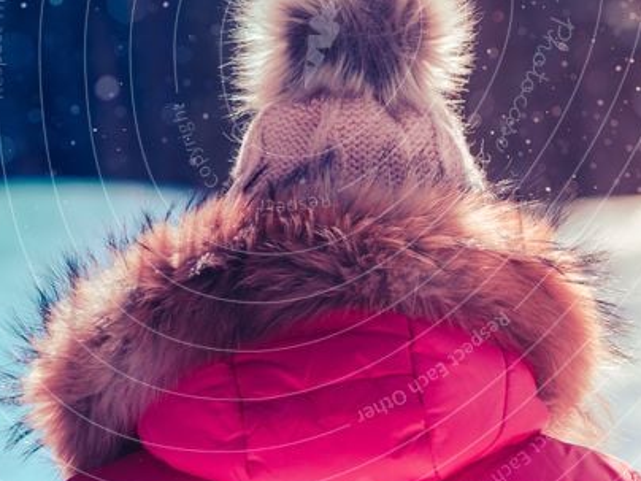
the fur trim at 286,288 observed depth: 62.8 centimeters
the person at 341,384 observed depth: 60.2 centimeters
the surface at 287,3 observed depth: 86.4 centimeters
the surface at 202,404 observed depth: 61.3 centimeters
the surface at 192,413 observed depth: 61.7 centimeters
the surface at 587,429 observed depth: 72.9 centimeters
